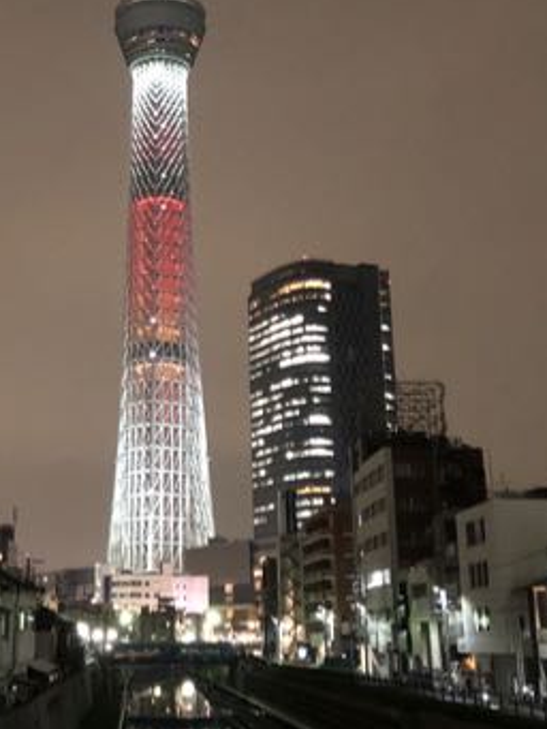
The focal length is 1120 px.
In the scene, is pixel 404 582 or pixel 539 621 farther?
pixel 404 582

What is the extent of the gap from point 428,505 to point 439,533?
19.8 feet

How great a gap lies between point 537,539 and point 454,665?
7926 mm

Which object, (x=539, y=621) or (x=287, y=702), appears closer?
(x=539, y=621)

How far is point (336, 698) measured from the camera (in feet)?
160

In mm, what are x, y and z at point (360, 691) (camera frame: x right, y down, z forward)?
(3183, 12350, 44496)

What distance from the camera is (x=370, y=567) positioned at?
71.7m

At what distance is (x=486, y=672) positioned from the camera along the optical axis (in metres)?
49.1

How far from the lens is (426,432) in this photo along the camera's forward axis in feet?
241

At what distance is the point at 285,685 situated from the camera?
66.3 m

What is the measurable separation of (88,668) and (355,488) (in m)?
23.6

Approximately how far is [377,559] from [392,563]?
4.22 m

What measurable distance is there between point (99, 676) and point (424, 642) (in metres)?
18.9

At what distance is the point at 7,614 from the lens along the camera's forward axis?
41.5 metres

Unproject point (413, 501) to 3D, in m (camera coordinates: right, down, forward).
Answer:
(7.87, 7.71, 66.04)

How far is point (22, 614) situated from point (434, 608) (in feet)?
70.3

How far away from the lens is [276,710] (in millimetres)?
66703

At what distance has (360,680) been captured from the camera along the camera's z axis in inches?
1892

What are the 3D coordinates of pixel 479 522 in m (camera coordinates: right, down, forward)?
(9.02, 6.91, 51.60)

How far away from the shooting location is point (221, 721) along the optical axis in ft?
234
